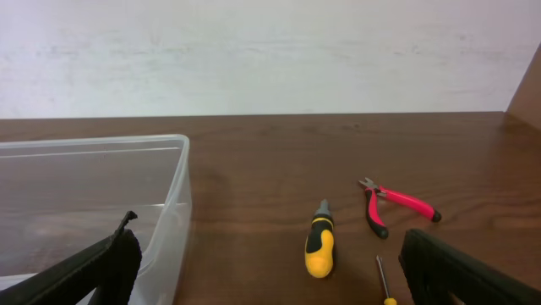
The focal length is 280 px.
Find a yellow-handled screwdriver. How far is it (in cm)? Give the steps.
Pixel: (319, 240)
Opposite edges: (307, 238), (333, 238)
Span in pixels = 333 − 307 = 26 px
Actual span ≈ 2.6 cm
Distance from the camera = focal length × actual span / span in pixels = 280 × 2.6 / 26 = 28.0 cm
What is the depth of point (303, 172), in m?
0.425
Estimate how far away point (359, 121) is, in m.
0.581
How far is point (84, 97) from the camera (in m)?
0.583
